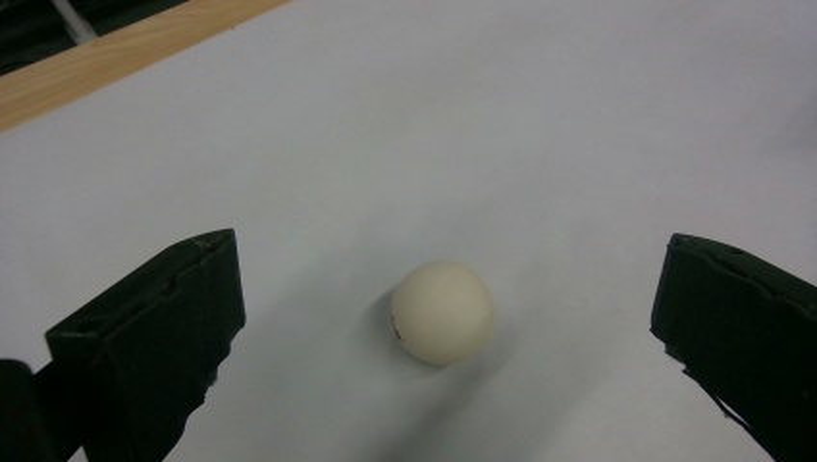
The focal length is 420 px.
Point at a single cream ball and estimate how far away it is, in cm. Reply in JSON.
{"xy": [442, 312], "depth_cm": 15.0}
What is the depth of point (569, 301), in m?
0.189
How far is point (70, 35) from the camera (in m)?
1.357
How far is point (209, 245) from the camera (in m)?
0.078
